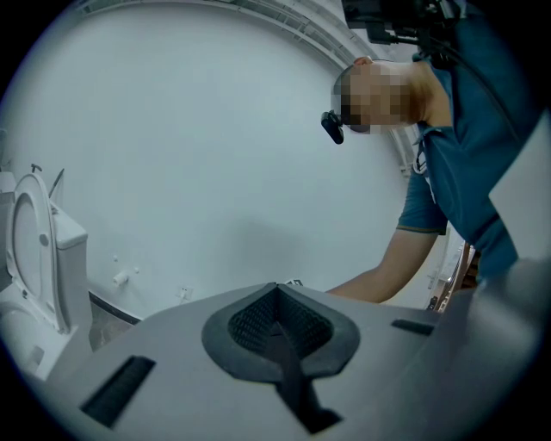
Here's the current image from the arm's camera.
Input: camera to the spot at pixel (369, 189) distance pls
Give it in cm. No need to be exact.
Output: Approximately 103 cm.
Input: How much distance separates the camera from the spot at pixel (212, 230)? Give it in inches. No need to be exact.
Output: 24 in, roughly.
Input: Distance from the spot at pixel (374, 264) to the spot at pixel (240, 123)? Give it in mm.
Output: Just about 1858 mm.
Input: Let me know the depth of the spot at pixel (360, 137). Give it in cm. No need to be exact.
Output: Looks like 91 cm.
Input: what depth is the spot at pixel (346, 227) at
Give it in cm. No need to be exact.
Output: Roughly 96 cm.
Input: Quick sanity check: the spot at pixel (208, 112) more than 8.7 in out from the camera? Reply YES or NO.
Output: YES
